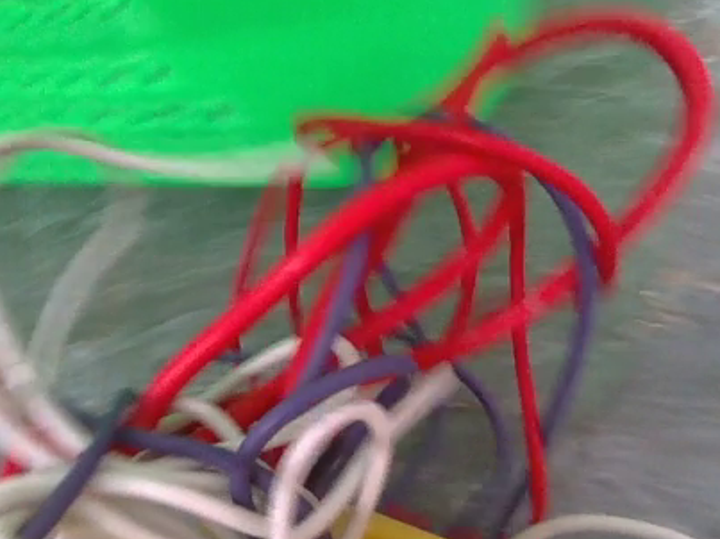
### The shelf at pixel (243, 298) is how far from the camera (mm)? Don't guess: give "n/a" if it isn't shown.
n/a

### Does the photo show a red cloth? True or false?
false

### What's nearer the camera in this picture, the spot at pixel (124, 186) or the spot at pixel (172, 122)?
Looks like the spot at pixel (172, 122).

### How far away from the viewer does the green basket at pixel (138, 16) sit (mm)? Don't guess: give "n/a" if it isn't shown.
Maybe 79 mm.

